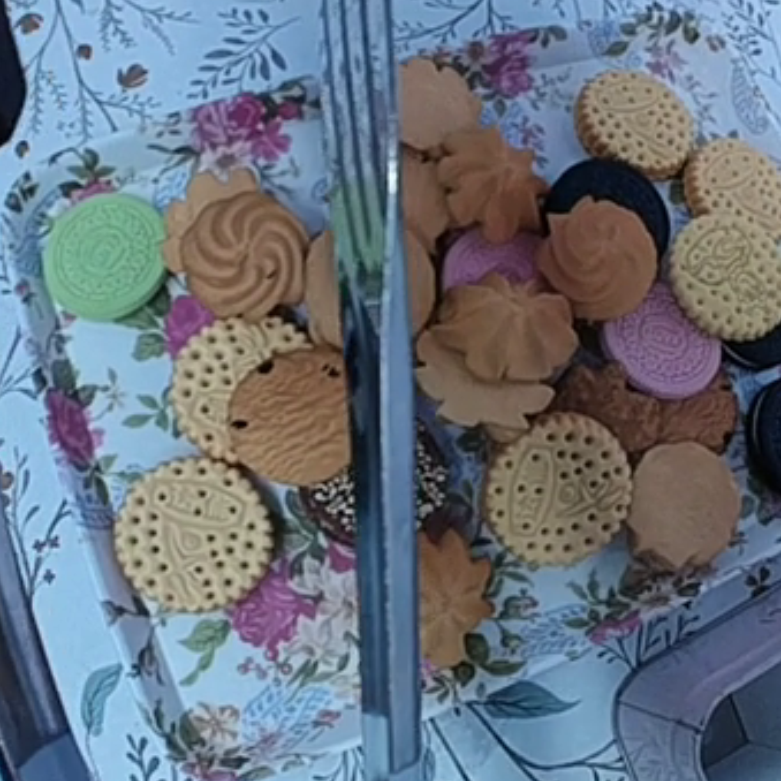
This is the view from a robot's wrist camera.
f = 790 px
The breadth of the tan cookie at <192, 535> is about 1.9 inches.
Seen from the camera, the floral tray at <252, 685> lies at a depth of 9.1 inches.
